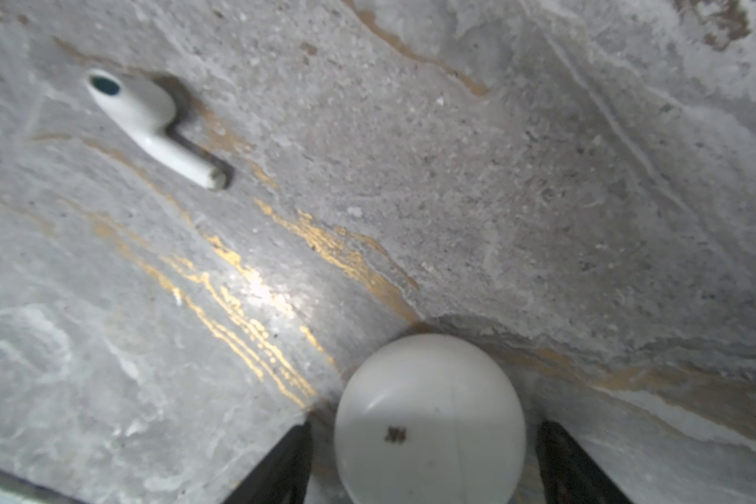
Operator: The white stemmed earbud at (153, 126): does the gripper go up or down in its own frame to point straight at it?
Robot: up
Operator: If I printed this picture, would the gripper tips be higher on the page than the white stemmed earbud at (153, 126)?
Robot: no
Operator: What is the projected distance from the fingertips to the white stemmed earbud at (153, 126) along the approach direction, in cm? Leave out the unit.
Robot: 2.6
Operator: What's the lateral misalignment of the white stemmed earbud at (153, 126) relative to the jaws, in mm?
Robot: left 68
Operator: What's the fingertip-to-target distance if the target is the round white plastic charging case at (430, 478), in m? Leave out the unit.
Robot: 0.018
